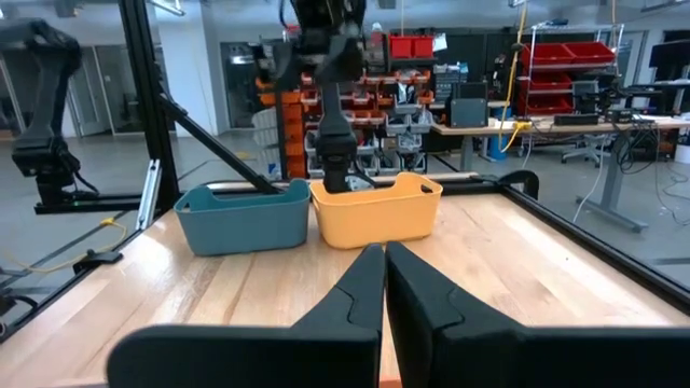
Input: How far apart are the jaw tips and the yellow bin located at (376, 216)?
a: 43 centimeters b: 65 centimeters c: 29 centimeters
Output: a
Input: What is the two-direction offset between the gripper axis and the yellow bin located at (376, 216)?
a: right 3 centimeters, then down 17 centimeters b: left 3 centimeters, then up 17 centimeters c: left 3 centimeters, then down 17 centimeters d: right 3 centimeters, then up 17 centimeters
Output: a
